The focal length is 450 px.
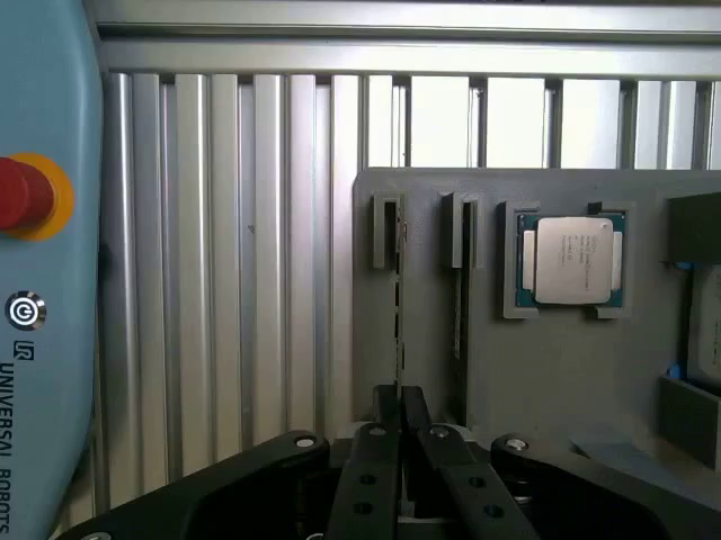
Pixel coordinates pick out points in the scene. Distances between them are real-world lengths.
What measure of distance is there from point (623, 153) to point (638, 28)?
2.49 inches

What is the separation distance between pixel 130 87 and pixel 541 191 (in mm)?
218

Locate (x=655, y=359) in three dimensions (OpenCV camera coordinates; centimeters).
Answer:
(15.5, 4.4, 23.1)

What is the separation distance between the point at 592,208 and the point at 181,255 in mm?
212

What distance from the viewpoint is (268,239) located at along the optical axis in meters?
0.232

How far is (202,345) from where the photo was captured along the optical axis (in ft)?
0.768

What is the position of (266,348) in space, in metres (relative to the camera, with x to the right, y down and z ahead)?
(-0.049, 0.039, 0.235)

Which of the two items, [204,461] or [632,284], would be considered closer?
[632,284]

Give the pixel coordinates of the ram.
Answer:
(397, 316)

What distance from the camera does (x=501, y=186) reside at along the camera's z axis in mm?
225

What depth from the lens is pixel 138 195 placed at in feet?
0.755

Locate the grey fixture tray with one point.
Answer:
[541, 372]

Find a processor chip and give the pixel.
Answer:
[569,259]

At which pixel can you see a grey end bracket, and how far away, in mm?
(385, 231), 206 mm

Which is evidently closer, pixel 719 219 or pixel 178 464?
pixel 719 219

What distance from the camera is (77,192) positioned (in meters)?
0.189

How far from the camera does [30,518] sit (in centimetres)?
20.0

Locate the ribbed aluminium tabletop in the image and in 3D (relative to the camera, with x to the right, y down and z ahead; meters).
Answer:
(227, 282), at (-0.070, 0.004, 0.233)

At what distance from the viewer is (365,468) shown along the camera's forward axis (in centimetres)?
9.0

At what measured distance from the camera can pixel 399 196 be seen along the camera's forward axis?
0.668ft

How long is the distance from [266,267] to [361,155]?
7.6cm

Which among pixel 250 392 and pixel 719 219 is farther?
pixel 250 392
